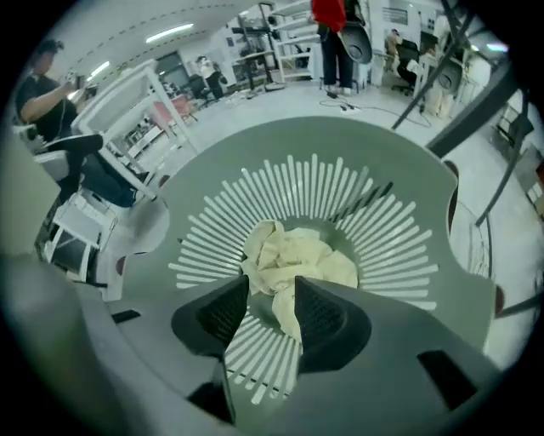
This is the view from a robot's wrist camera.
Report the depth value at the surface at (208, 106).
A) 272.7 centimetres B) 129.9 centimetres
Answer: A)
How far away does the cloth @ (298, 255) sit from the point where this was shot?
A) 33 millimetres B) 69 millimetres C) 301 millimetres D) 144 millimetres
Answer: C)
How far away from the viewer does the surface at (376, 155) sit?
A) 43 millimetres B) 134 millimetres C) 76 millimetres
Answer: B)
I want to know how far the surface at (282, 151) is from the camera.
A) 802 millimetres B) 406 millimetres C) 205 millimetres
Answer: C)
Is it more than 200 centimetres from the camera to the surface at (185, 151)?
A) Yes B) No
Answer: B)
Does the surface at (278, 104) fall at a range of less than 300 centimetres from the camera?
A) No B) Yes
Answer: B)
